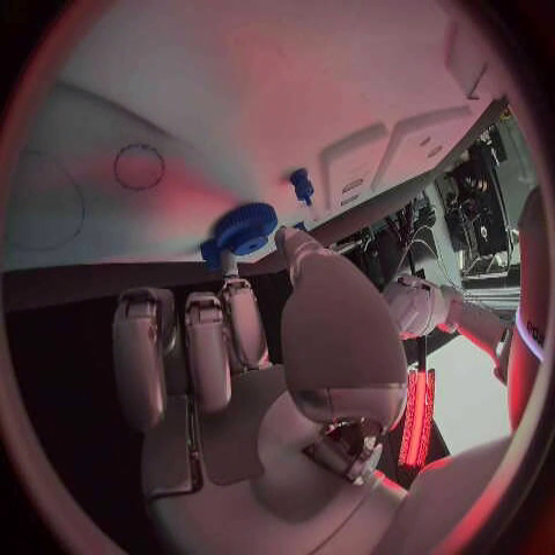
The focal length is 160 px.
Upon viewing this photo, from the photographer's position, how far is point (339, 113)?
0.06 metres

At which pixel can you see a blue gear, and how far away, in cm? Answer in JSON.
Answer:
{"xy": [241, 230], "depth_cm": 12.9}

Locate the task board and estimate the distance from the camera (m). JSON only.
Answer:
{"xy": [231, 105], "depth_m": 0.045}

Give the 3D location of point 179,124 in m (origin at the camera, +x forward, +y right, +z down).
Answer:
(0.042, -0.036, -0.048)

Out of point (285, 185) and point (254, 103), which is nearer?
point (254, 103)

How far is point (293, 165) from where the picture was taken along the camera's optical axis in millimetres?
97

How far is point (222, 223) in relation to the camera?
0.12 m

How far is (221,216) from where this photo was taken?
0.393 feet

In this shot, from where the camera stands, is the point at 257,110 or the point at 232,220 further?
the point at 232,220

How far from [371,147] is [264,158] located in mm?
82

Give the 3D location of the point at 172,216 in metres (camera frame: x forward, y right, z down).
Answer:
(0.089, -0.068, -0.033)

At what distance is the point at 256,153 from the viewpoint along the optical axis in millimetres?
75

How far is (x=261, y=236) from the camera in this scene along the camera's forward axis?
0.14 m

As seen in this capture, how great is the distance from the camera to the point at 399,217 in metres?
0.57

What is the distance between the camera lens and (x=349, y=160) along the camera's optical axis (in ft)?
0.32

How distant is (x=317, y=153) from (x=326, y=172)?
21mm

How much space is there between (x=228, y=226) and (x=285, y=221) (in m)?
0.09

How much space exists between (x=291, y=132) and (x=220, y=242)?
0.09 meters

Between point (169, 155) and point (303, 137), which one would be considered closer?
point (169, 155)
